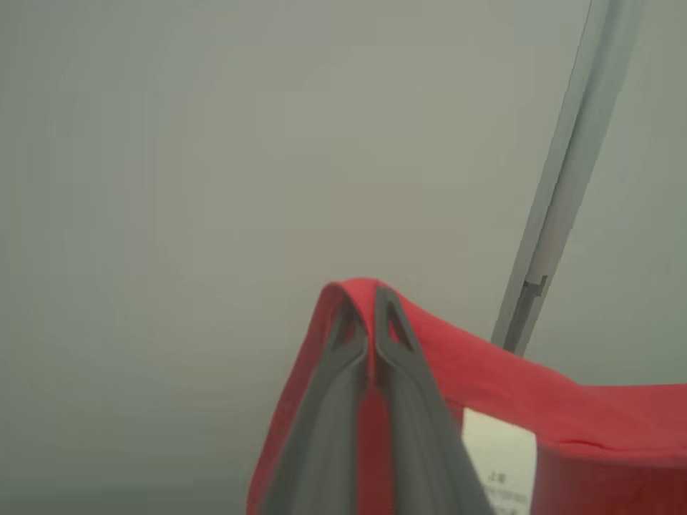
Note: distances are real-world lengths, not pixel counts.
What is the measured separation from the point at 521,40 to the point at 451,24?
8.7 cm

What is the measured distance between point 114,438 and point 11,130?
36.3 centimetres

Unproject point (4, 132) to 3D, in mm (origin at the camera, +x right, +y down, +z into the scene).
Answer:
(-297, -110, 324)

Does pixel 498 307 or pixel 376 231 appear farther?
pixel 498 307

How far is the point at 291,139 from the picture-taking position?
372mm

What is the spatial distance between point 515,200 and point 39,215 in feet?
1.711

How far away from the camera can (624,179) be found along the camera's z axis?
406mm

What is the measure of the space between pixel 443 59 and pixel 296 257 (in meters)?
0.268

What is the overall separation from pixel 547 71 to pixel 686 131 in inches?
7.88

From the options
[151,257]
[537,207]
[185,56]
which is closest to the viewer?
[185,56]

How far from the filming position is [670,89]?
0.362m

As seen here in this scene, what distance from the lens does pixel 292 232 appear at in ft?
1.330

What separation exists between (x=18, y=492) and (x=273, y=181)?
20.43 inches

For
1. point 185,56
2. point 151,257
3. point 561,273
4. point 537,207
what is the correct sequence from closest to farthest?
point 185,56, point 151,257, point 537,207, point 561,273

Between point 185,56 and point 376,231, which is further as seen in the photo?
point 376,231

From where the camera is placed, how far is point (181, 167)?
0.362 metres

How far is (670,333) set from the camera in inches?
21.24

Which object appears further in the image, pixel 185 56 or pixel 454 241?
pixel 454 241

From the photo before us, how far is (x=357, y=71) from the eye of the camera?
360 mm

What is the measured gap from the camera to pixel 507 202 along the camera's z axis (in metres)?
0.440

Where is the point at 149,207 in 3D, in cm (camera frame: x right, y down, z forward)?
(-19.3, -4.9, 36.9)

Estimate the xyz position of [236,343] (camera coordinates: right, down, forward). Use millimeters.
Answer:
(-130, 106, 438)

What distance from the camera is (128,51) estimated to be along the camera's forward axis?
32.2 cm
